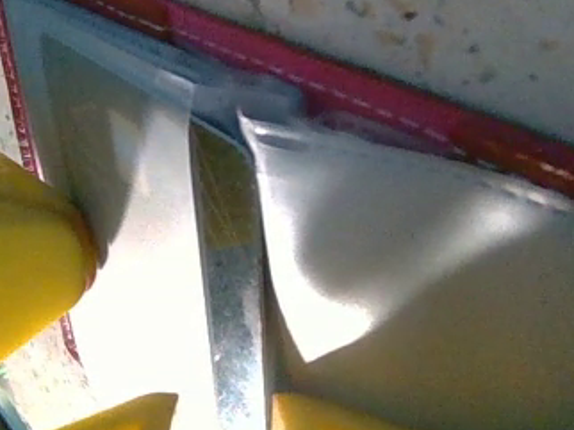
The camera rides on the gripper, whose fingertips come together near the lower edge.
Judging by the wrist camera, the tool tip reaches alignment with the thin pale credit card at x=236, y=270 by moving up.
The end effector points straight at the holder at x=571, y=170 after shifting 2.6 centimeters right and 4.8 centimeters up.
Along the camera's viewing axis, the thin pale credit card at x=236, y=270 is 9.0 centimeters out.
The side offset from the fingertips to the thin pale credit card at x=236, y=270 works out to 0.1 centimeters right.
